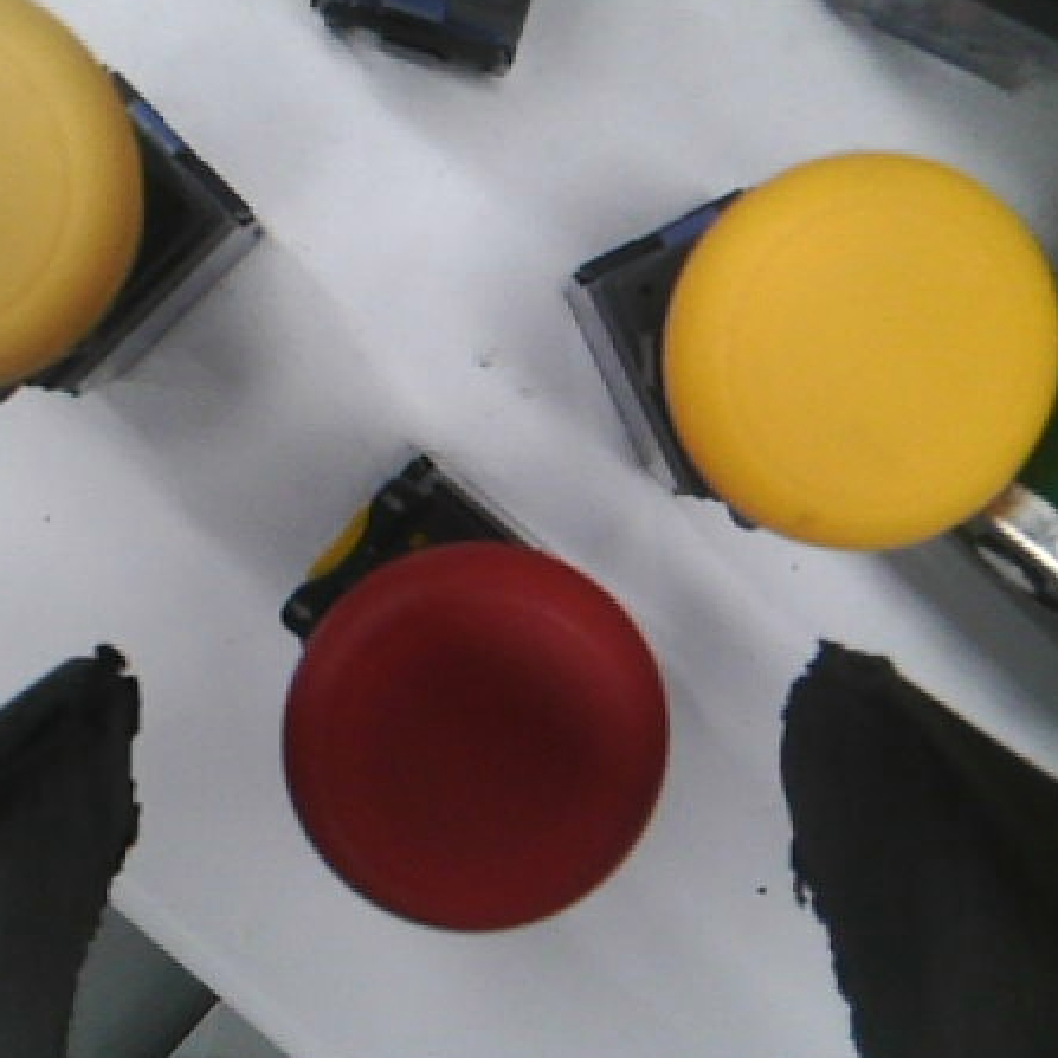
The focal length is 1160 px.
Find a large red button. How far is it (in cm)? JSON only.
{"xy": [474, 744], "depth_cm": 11.3}
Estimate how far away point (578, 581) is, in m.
0.116
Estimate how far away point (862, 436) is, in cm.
11.2
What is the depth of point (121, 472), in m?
0.183
